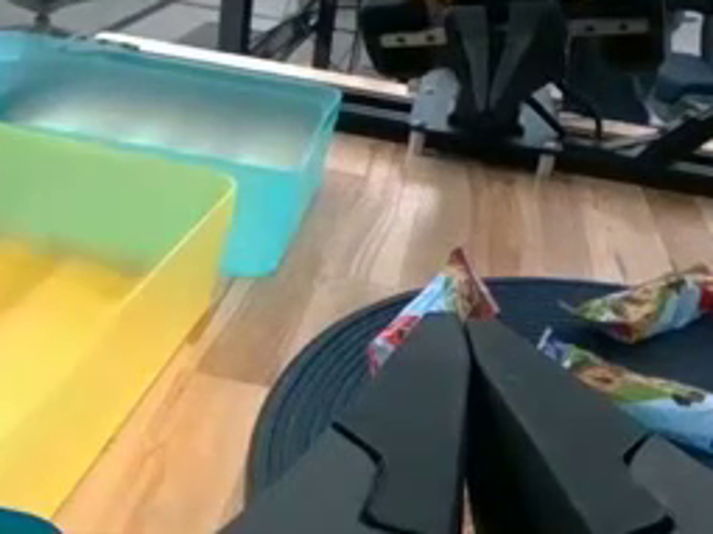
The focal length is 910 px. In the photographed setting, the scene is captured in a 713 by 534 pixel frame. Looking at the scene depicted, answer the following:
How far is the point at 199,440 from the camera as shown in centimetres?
37.8

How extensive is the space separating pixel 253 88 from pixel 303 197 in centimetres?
16.6

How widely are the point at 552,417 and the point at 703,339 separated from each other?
1.511 ft

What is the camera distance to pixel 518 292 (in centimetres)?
52.4

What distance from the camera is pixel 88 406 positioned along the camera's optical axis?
331mm

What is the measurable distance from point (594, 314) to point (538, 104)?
31.1 centimetres

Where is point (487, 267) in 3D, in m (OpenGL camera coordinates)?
(0.083, 0.001, -0.565)

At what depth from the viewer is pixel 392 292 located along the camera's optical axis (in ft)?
1.703

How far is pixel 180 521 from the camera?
335 millimetres

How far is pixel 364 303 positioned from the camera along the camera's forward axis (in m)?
0.504

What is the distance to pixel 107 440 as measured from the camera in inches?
14.45

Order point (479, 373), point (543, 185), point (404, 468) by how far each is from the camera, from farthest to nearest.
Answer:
point (543, 185), point (479, 373), point (404, 468)

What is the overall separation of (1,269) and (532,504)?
45.2 cm

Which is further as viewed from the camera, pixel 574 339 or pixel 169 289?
pixel 574 339

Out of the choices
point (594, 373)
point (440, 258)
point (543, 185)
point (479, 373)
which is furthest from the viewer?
point (543, 185)

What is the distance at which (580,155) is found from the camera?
29.08 inches

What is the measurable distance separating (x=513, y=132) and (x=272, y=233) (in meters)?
0.312

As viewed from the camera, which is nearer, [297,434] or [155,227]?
[297,434]

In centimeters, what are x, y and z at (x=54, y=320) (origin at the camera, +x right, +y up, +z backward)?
(-14.4, -2.5, -44.2)

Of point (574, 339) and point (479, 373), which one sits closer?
point (479, 373)

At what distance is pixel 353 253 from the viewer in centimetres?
55.8

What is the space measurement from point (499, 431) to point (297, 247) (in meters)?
0.477

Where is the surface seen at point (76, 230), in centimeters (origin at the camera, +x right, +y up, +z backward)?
(-15.0, 2.0, -49.4)
